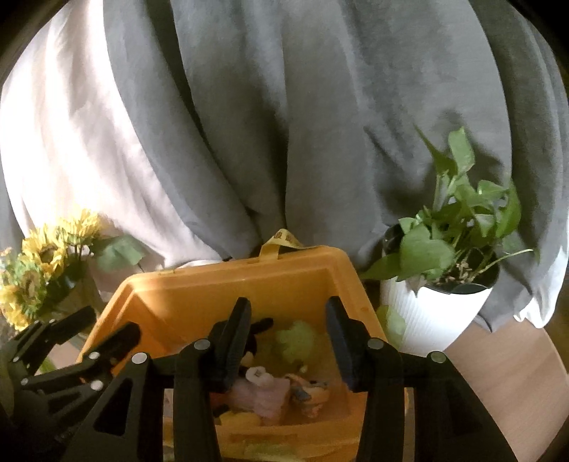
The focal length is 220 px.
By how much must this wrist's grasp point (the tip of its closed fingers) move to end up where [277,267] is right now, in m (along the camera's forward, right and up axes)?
(0.104, -0.013, 0.012)

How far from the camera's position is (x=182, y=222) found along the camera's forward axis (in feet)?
1.204

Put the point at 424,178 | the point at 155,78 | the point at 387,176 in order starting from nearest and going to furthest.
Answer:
the point at 155,78
the point at 424,178
the point at 387,176

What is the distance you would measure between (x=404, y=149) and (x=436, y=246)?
182 millimetres

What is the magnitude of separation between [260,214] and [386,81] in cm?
25.4

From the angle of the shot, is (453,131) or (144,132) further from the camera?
(144,132)

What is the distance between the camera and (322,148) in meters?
0.202

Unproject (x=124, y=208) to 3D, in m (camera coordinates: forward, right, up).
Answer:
(0.268, -0.255, 0.056)

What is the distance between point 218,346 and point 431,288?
0.520 ft

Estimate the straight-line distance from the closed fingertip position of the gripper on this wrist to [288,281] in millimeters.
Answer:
109

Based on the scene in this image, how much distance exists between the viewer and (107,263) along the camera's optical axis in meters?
0.249

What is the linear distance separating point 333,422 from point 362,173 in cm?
23.8

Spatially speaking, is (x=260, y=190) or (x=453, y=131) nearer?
(x=453, y=131)

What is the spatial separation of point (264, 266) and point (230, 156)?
0.139m

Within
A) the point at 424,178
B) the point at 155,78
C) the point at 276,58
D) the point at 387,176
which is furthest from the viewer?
the point at 387,176

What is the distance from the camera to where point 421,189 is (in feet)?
0.864

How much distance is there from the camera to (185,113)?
0.196 meters

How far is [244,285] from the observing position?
0.238m

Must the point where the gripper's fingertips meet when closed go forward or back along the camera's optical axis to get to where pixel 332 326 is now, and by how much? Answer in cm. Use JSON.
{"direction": "back", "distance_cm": 3.1}

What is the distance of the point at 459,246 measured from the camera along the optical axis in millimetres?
176

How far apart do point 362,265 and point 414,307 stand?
0.162m

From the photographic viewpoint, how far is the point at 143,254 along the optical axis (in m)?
0.295

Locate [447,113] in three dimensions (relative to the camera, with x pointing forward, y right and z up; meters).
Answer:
(0.160, 0.175, 0.143)

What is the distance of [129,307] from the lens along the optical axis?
0.217 metres

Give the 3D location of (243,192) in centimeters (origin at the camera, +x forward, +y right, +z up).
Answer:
(28.4, -6.0, 6.9)

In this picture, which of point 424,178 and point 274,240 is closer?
point 274,240

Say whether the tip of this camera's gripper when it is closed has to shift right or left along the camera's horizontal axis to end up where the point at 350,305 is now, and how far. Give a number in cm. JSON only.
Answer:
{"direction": "right", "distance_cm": 5.0}
